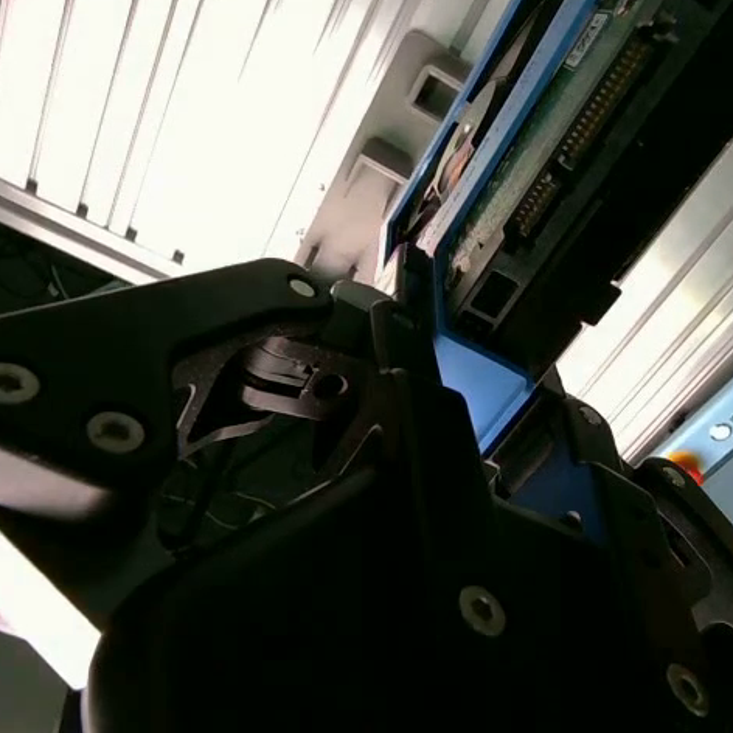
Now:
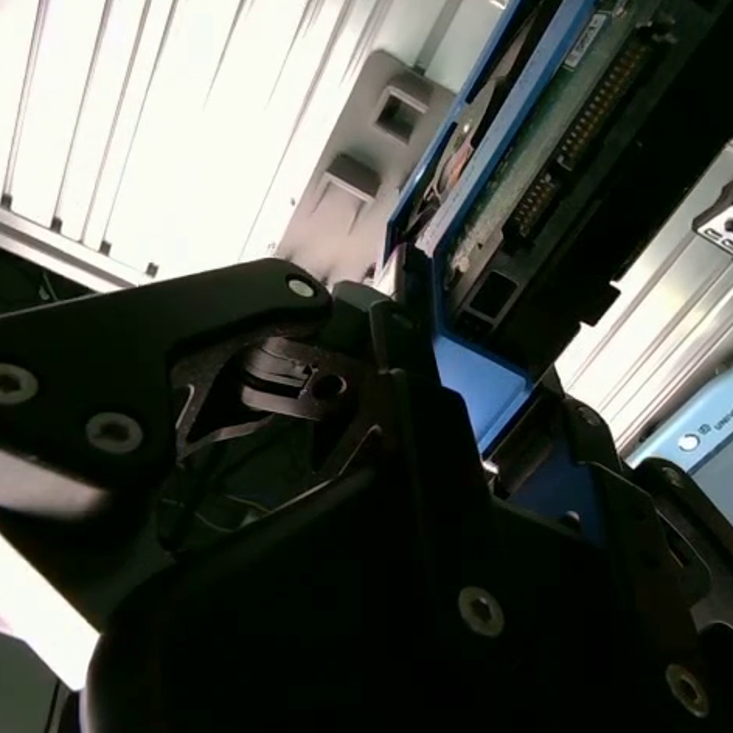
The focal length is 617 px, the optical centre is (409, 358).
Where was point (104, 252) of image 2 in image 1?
[130, 238]
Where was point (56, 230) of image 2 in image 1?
[82, 216]
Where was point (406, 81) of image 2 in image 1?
[443, 61]
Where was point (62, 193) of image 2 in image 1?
[89, 179]
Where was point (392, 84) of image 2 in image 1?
[430, 64]
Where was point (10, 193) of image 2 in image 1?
[35, 178]
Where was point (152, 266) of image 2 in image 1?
[178, 253]
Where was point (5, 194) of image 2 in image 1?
[30, 180]
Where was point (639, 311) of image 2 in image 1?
[671, 298]
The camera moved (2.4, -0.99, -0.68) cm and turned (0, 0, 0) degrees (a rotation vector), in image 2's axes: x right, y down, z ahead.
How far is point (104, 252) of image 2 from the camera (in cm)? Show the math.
In image 1: (130, 238)
Lens distortion: small
Without the rotation = (130, 238) rotated by (0, 0, 0) degrees = (130, 238)
Parallax in x = 130 - 104 = 26 px
Pixels from centre = 130 - 409 = -279 px
Depth = (focal length × move right - pixels from centre × move ahead) / parallax = (617 × 2.4 - (-279) × (-0.68)) / 26 = (1480.8 - 189.72) / 26 = 1291.08 / 26 = 49.7 cm
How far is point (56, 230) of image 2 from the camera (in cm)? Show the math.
In image 1: (82, 216)
Lens distortion: small
Without the rotation = (82, 216) rotated by (0, 0, 0) degrees = (82, 216)
Parallax in x = 82 - 56 = 26 px
Pixels from centre = 82 - 409 = -327 px
Depth = (focal length × move right - pixels from centre × move ahead) / parallax = (617 × 2.4 - (-327) × (-0.68)) / 26 = (1480.8 - 222.36) / 26 = 1258.44 / 26 = 48.4 cm
